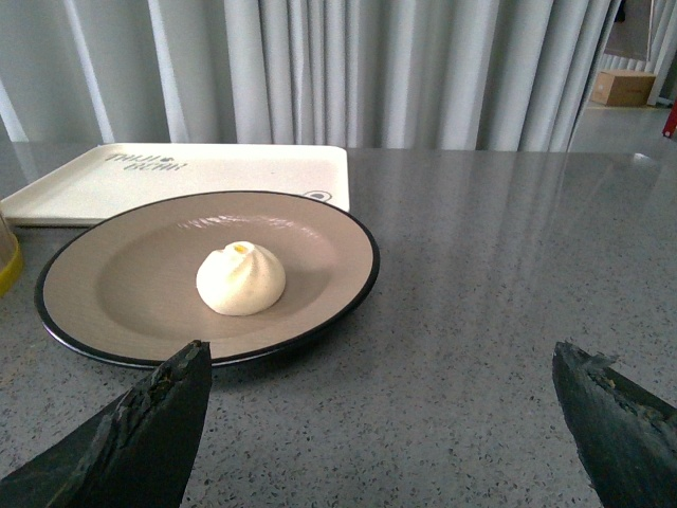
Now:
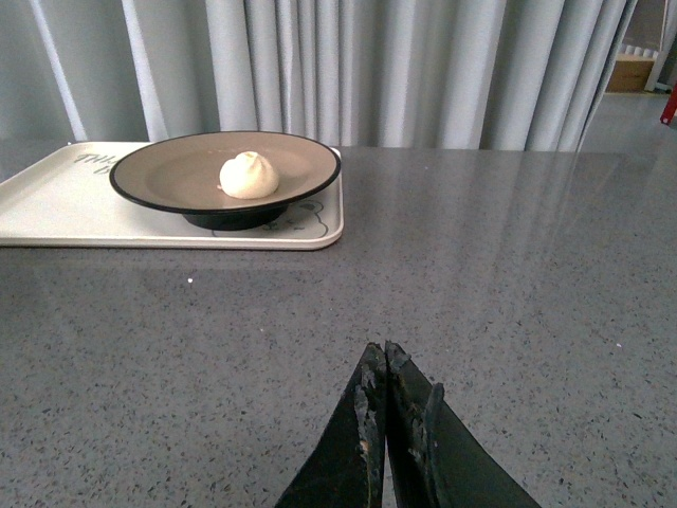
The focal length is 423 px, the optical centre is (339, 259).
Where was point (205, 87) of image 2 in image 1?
[223, 93]
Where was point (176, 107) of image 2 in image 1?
[196, 112]
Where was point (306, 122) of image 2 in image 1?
[315, 126]
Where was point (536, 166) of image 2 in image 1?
[530, 166]
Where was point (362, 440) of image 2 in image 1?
on the gripper
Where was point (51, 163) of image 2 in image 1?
[84, 161]
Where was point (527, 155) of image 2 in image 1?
[521, 155]
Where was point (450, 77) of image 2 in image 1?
[447, 83]
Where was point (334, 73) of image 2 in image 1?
[341, 79]
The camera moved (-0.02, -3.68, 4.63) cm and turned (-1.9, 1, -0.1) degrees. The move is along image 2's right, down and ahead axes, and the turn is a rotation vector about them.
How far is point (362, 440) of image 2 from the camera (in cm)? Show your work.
In image 1: it moves with the camera, so can't triangulate
Depth by eye ≈ 6.7 cm
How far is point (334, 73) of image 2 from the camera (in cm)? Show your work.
In image 1: (341, 79)
Lens distortion: small
Corrected for the turn = (341, 79) rotated by (1.9, -1, 0.1) degrees = (334, 62)
Parallax in y = 62 − 73 = -11 px
Pixels from centre = 62 − 259 = -197 px
Depth = (focal length × move down − pixels from centre × move ahead) / parallax = (423 × (-3.68) − (-197) × 4.63) / (-11) = (-1556.64 − (-912.11)) / (-11) = -644.53 / (-11) = 58.6 cm
